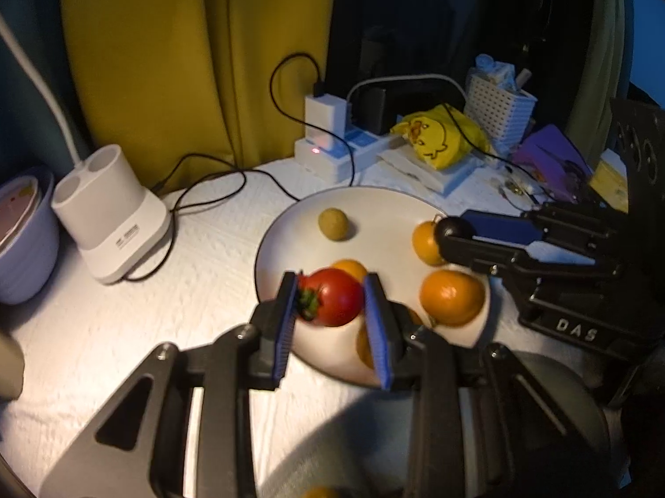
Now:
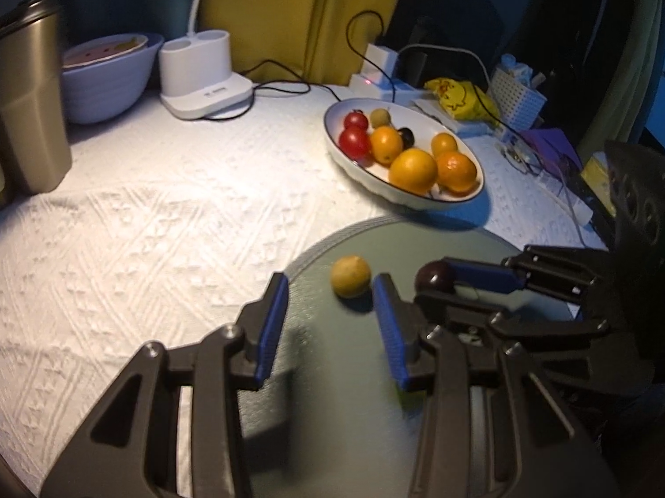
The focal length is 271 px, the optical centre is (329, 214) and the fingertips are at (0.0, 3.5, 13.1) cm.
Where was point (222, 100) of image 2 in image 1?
[137, 249]
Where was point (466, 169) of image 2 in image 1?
[469, 294]
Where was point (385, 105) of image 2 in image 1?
[342, 197]
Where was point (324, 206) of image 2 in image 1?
[281, 404]
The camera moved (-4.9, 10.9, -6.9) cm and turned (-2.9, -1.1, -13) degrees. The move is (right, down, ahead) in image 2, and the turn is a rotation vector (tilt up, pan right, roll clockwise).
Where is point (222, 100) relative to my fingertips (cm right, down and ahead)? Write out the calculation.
Same point in image 1: (137, 249)
Lens distortion: too large to triangulate
Depth ≈ 26.1 cm
Right of the camera ≈ -11.7 cm
Down from the camera ≈ -12.5 cm
Offset = (right, down, depth) - fingertips = (-11.7, -12.5, 26.1) - (0.0, 3.5, 13.1) = (-11.7, -16.0, 13.0) cm
Between the fingers? no
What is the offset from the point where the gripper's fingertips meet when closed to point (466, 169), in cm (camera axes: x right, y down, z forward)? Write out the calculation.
Same point in image 1: (469, 294)
Lens distortion: too large to triangulate
Depth ≈ 22.7 cm
Right of the camera ≈ 12.8 cm
Down from the camera ≈ -4.3 cm
Offset = (right, down, depth) - fingertips = (12.8, -4.3, 22.7) - (0.0, 3.5, 13.1) = (12.8, -7.8, 9.6) cm
Between the fingers? no
